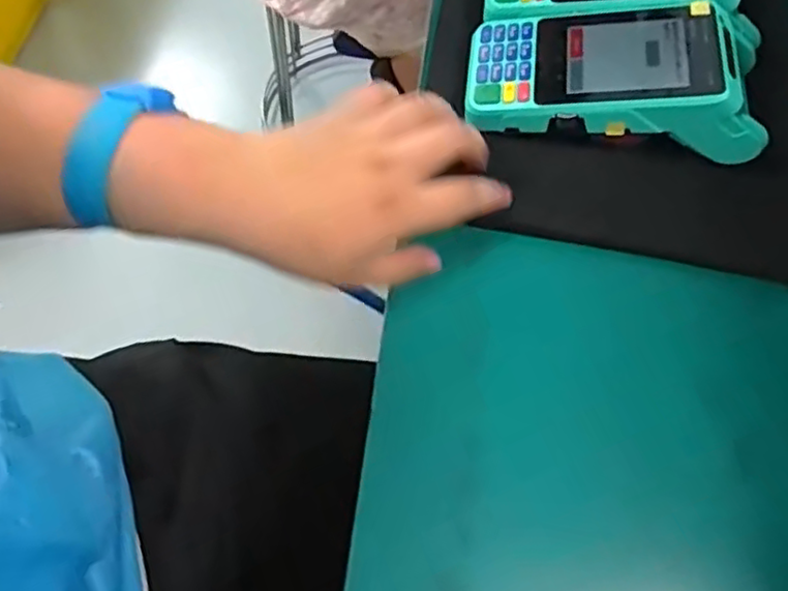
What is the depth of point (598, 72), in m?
0.376
